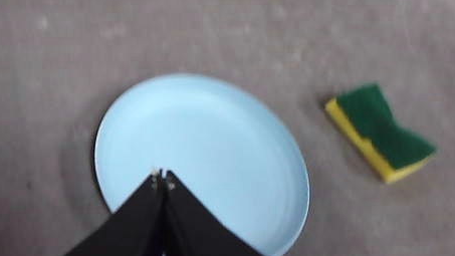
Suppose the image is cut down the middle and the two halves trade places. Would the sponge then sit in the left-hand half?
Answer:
yes
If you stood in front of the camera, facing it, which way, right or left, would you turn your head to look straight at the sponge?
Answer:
left
